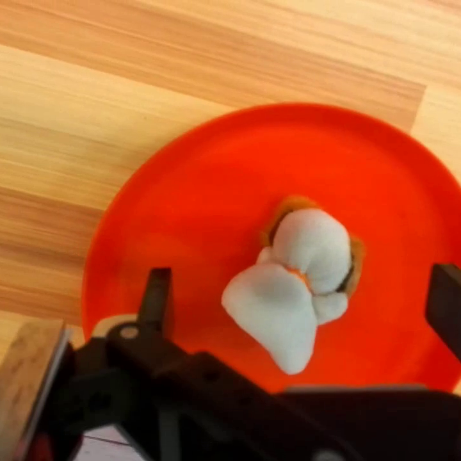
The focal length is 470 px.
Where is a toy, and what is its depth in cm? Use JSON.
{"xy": [270, 311], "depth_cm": 18.9}
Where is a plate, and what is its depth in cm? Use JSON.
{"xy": [184, 198], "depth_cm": 21.6}
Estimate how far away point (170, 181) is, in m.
0.212
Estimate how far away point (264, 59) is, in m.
0.203
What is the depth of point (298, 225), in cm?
19.8
